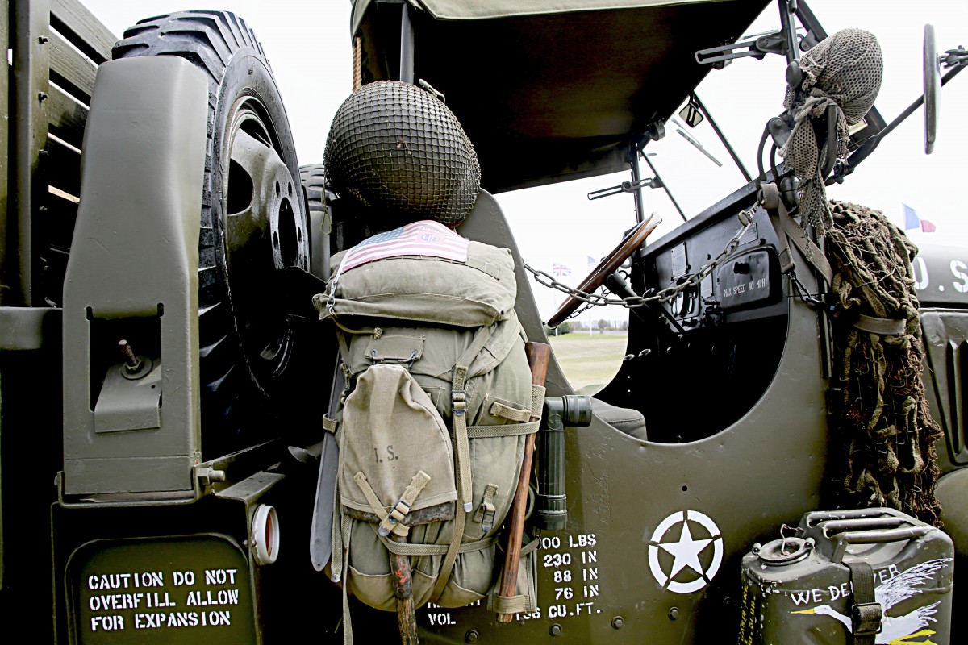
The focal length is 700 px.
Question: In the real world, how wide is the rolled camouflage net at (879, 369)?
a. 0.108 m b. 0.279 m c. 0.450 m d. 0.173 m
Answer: d. 0.173 m

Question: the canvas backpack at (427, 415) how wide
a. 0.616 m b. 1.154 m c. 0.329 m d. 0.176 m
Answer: c. 0.329 m

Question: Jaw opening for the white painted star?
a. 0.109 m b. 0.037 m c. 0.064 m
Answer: a. 0.109 m

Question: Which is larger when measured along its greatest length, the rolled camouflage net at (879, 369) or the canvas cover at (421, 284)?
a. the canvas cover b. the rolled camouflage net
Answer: b. the rolled camouflage net

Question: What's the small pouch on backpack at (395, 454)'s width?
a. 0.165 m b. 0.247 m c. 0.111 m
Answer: a. 0.165 m

